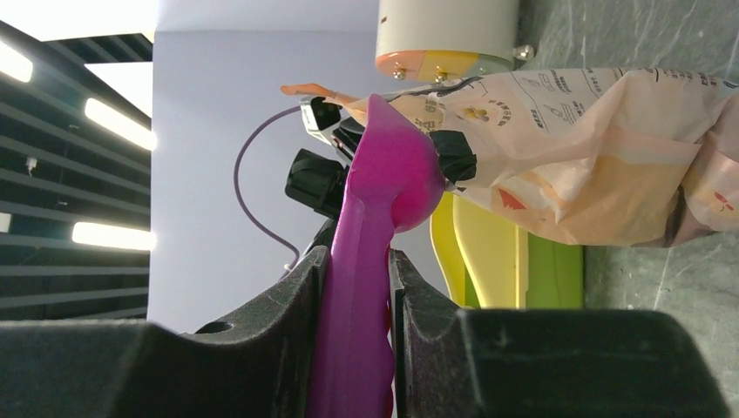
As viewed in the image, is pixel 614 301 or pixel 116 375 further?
pixel 614 301

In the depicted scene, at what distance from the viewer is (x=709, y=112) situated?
8.50 inches

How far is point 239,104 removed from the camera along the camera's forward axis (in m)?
0.997

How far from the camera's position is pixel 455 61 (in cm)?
60.7

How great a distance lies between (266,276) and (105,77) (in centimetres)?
88.6

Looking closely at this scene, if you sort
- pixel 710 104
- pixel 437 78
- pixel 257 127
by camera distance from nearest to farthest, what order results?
pixel 710 104, pixel 437 78, pixel 257 127

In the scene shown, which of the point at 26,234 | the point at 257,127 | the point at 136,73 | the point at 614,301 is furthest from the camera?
the point at 26,234

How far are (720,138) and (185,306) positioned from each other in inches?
42.66

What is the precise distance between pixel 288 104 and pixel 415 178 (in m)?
0.896

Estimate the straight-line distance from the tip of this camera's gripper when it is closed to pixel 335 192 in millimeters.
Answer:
388

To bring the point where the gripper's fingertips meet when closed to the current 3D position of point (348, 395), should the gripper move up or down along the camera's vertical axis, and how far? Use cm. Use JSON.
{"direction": "down", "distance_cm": 3.0}

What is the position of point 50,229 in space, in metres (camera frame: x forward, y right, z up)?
(2.173, -1.896, -0.130)

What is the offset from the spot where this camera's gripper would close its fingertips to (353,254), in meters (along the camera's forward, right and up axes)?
(-0.017, -0.002, 0.002)

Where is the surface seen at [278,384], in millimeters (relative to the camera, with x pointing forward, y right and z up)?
(65, -17, -31)

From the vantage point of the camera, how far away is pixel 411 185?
17.0 cm

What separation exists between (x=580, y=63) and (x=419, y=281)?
0.452 meters

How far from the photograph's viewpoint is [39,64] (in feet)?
6.572

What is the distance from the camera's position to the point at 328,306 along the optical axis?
11.6cm

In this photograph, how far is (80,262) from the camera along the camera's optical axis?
2413mm

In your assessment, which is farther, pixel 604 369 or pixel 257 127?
pixel 257 127

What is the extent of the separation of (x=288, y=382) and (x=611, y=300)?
0.389 m

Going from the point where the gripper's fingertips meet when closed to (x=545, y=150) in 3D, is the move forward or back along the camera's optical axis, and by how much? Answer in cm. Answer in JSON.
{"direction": "forward", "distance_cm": 6.1}

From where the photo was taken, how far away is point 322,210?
1.767ft

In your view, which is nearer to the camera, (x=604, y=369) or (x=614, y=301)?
(x=604, y=369)

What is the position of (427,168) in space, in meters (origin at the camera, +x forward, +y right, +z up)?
(0.175, 0.024, 0.018)

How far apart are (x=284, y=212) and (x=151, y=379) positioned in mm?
969

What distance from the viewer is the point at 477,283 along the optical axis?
409 millimetres
